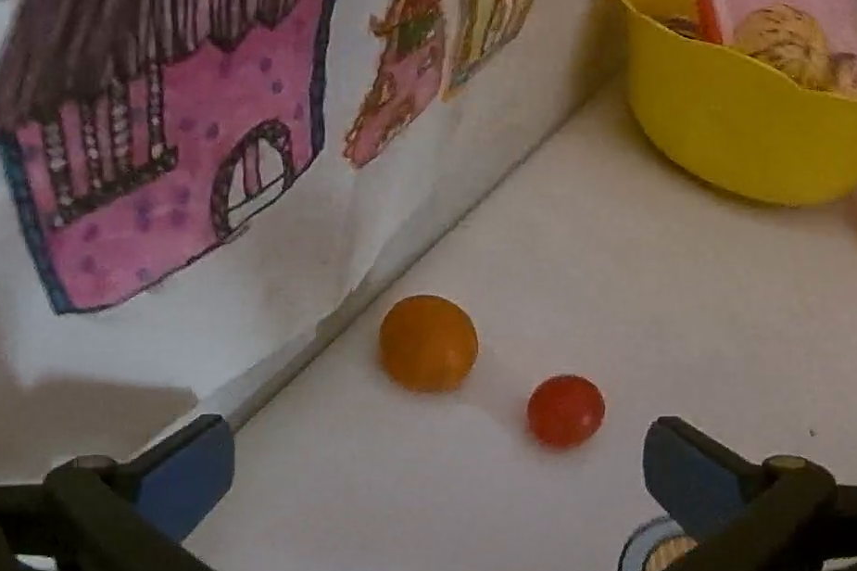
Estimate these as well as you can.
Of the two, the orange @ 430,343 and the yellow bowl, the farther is the yellow bowl.
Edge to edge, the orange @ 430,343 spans 3 centimeters.
